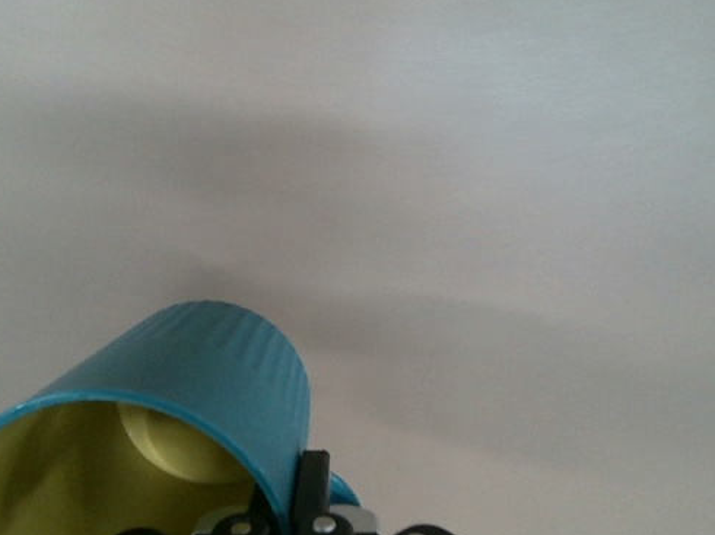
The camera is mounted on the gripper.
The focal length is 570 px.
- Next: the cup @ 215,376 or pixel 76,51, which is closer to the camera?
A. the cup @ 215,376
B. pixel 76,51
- A
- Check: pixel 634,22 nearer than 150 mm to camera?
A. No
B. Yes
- A
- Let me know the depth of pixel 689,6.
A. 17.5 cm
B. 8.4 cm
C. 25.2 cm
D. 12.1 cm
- C
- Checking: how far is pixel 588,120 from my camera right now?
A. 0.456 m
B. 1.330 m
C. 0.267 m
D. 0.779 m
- C
